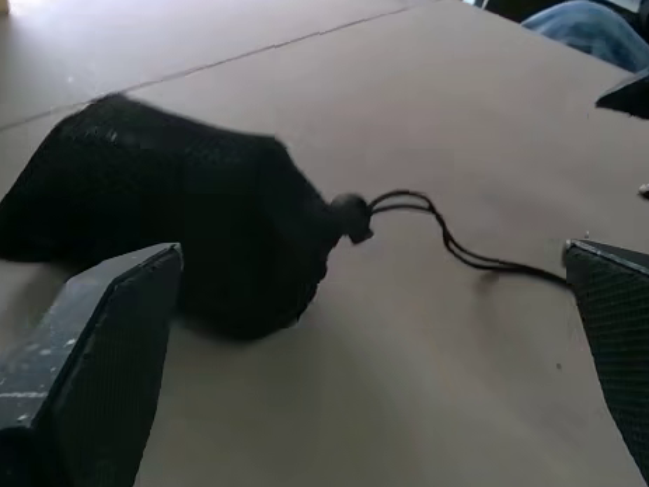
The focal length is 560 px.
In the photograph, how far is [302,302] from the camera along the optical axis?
200 mm

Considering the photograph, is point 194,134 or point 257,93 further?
point 257,93

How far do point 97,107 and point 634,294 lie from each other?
184 mm

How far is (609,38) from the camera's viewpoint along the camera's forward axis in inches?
25.72

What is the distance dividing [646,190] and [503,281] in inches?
3.04

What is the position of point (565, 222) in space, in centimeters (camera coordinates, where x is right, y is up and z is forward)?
(13.5, 1.2, 30.9)

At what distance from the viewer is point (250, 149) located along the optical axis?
0.188m

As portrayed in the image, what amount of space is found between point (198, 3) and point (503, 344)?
352mm

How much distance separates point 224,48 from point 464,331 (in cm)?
26.2

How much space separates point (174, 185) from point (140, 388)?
0.109 metres

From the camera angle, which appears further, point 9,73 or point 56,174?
point 9,73

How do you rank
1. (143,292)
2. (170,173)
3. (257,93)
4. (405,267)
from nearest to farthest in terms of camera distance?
(143,292), (170,173), (405,267), (257,93)

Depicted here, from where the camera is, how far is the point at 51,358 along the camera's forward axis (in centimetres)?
6.4

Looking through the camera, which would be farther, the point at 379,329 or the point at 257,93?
the point at 257,93

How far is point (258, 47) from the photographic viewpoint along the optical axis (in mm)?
395

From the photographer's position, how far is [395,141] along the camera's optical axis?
13.26 inches

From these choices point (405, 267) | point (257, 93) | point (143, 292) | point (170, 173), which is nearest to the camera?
point (143, 292)

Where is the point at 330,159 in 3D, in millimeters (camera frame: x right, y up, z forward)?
(3, 47, 306)

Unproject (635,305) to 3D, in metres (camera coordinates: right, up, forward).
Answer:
(0.046, -0.009, 0.083)

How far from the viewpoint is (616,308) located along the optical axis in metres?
0.088

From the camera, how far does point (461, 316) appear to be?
240 millimetres

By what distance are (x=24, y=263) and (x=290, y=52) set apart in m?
0.260

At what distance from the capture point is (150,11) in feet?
1.309
